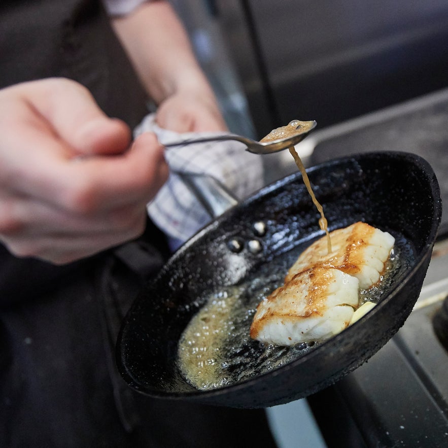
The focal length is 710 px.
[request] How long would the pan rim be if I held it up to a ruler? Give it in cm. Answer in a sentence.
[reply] I make the pan rim about 21.2 centimetres.
